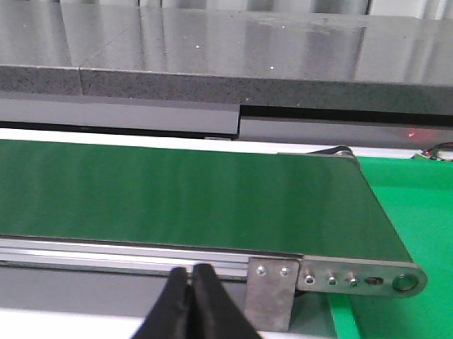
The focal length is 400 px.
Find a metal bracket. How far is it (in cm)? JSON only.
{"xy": [271, 277], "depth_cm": 27.5}
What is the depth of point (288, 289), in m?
0.279
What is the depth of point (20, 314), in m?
0.312
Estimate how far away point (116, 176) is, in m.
0.353
